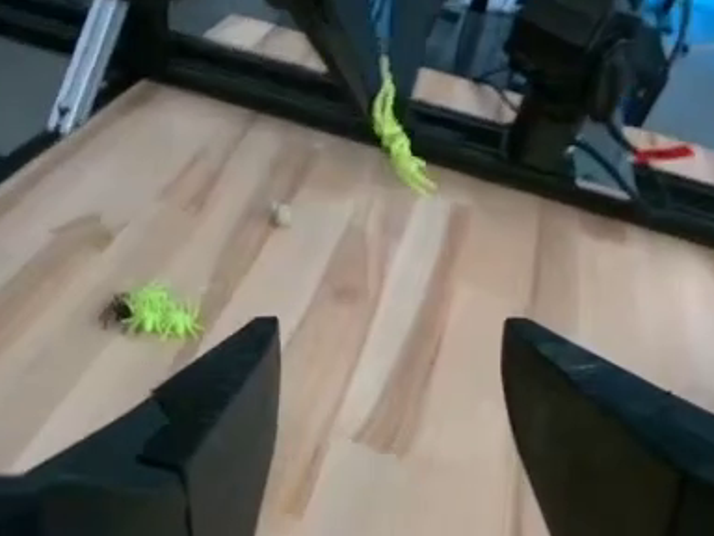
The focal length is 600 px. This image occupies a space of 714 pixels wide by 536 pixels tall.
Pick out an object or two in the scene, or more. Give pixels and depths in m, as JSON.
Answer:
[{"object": "black frame rail", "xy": [649, 198], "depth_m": 0.507}]

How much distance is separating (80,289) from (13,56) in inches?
88.68

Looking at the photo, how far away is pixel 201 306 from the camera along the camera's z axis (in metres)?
0.363

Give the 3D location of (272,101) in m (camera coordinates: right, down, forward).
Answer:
(-0.076, -0.148, 0.533)

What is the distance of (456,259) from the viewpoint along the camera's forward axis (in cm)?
43.6

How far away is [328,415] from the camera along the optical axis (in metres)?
0.324

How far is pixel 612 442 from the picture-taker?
0.241ft

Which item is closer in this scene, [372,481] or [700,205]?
[372,481]

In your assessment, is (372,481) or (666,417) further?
(372,481)

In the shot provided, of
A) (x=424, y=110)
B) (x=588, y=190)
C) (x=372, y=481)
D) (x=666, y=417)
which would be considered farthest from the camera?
(x=424, y=110)

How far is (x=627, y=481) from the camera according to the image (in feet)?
0.231

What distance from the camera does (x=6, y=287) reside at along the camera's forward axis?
13.63 inches

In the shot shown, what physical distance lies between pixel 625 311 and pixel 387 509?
0.235 meters

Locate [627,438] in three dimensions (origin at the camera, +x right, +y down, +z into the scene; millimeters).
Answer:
(31, 20, 70)

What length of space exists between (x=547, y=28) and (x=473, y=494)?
32.2 cm

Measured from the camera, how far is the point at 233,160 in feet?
1.569

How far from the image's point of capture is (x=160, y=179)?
444 millimetres

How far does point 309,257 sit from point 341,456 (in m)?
0.147
